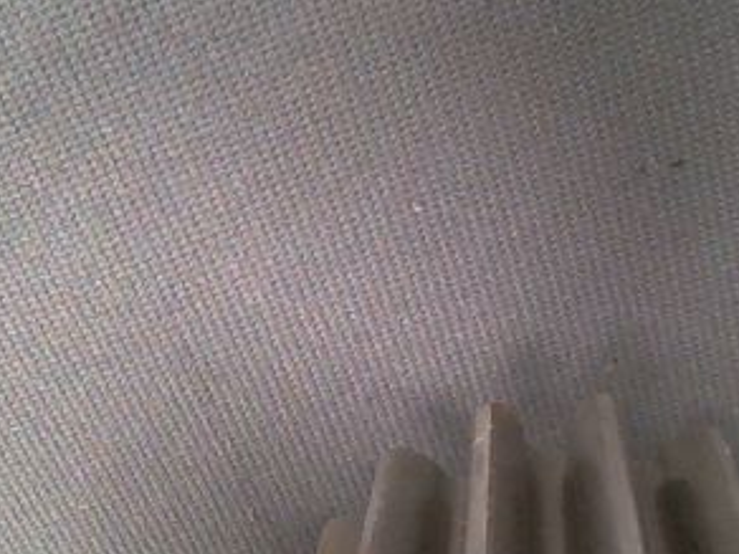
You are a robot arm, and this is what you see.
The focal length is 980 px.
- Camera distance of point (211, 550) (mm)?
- roughly 116 mm
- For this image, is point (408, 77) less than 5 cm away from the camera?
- no
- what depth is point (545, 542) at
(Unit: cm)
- roughly 7.5 cm
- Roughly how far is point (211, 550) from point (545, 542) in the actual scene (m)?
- roughly 0.054 m
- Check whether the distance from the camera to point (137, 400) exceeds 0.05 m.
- yes
